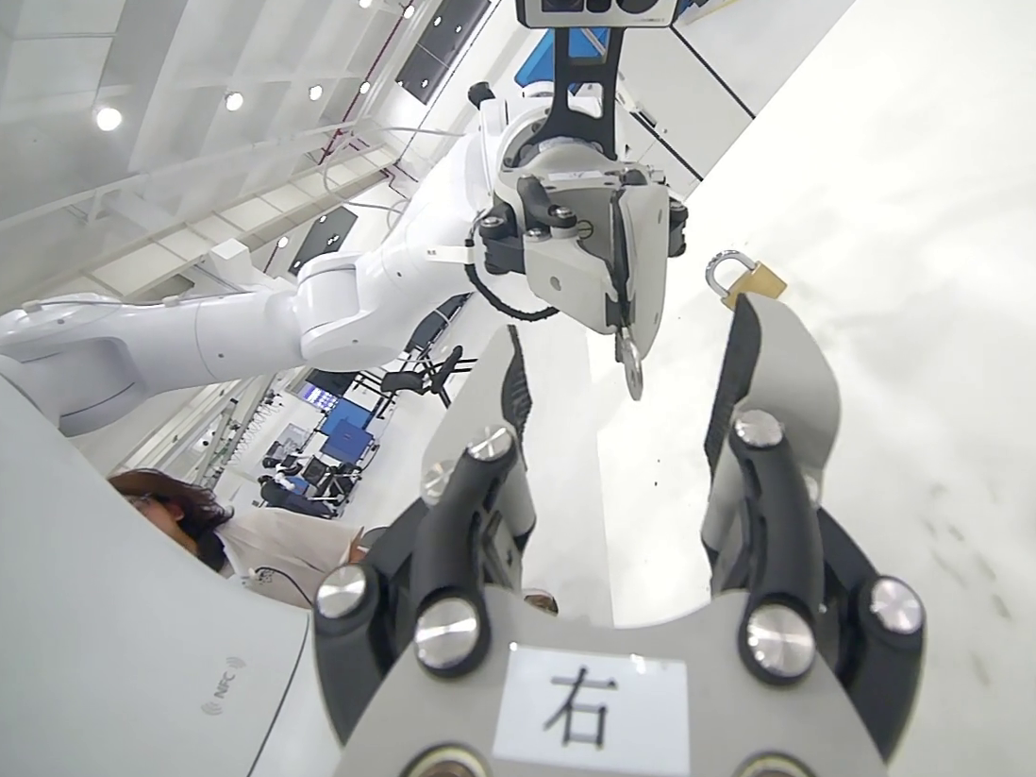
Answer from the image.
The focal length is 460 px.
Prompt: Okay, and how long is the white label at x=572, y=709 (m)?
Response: About 0.022 m, I think.

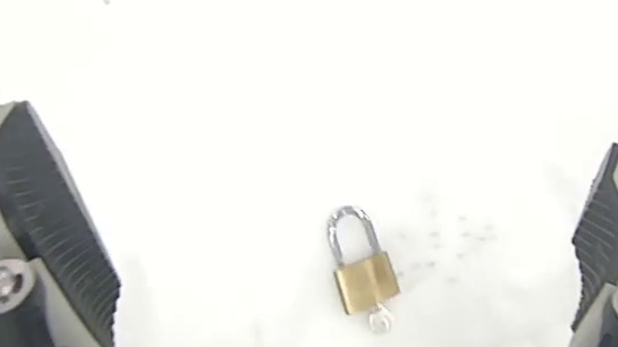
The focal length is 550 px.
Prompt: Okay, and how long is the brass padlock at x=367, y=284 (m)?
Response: About 0.096 m, I think.

